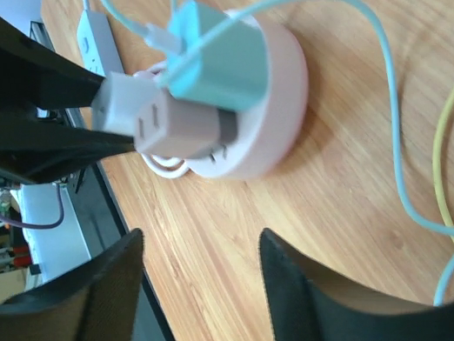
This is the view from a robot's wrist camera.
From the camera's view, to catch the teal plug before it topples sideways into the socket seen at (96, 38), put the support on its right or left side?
Left.
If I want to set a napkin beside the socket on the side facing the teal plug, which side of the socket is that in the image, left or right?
Right.
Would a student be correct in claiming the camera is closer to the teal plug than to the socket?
Yes.
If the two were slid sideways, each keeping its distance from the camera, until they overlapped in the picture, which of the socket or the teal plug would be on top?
The teal plug.
